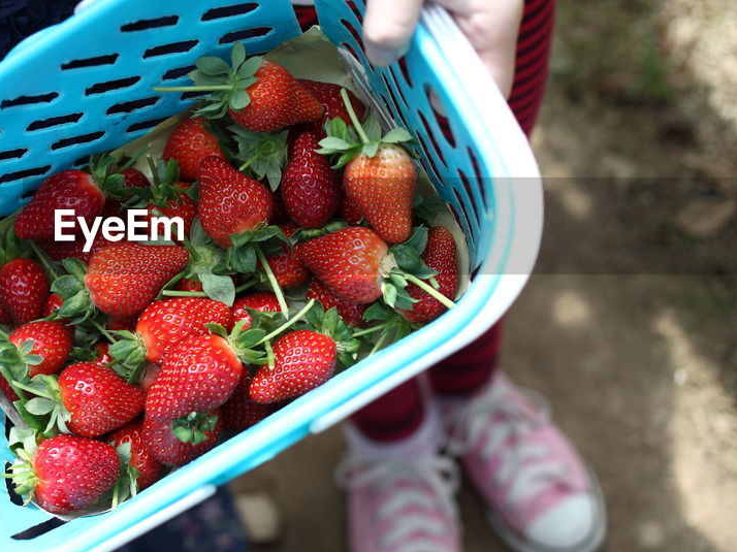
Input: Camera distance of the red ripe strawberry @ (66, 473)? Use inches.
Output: 22.7
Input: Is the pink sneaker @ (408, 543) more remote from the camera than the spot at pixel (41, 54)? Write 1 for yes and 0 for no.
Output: 1
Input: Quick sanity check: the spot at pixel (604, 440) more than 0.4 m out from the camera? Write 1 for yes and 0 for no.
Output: 1
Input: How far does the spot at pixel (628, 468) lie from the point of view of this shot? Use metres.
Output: 0.880
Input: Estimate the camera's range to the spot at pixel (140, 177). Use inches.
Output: 25.9
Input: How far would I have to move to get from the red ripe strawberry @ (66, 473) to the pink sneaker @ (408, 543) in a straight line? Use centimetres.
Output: 34.8
